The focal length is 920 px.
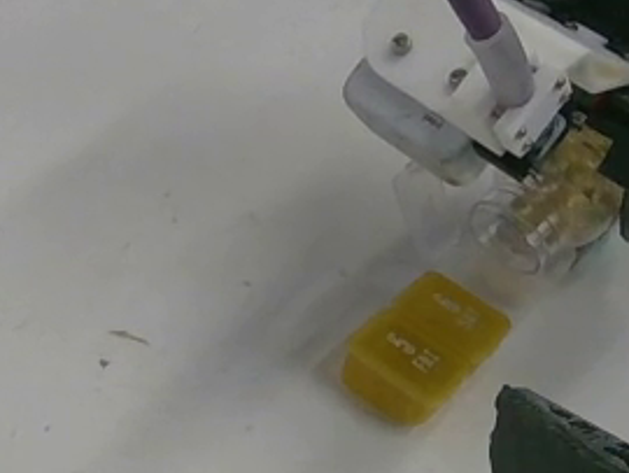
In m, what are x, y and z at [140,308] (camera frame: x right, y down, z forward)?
(-0.069, 0.029, 0.359)

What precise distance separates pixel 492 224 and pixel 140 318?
144 millimetres

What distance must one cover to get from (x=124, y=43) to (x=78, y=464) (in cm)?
26.6

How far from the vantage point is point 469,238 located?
1.358ft

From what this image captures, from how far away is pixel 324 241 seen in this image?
1.334ft

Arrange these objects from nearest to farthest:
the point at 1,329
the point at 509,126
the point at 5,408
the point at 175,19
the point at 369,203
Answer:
1. the point at 509,126
2. the point at 5,408
3. the point at 1,329
4. the point at 369,203
5. the point at 175,19

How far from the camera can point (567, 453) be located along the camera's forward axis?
0.12 m

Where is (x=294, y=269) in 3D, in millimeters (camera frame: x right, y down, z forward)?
(-9, 14, 391)

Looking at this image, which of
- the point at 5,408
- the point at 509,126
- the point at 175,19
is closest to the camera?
the point at 509,126

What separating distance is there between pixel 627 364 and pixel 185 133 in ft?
0.74

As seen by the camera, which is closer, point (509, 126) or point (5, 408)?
point (509, 126)

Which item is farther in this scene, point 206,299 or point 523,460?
point 206,299

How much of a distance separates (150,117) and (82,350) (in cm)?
15.1

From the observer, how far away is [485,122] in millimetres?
237

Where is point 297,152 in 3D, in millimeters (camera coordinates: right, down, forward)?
(-9, -40, 450)

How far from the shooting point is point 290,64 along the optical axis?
50.5 cm

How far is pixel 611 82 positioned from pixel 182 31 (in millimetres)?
297

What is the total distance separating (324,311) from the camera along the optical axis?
37.7 centimetres

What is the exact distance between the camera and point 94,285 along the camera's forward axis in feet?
1.20

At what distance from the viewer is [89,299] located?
35.9 centimetres

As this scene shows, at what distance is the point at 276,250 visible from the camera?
39.7 centimetres

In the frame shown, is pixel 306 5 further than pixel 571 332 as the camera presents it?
Yes

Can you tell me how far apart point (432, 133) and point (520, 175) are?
0.085ft
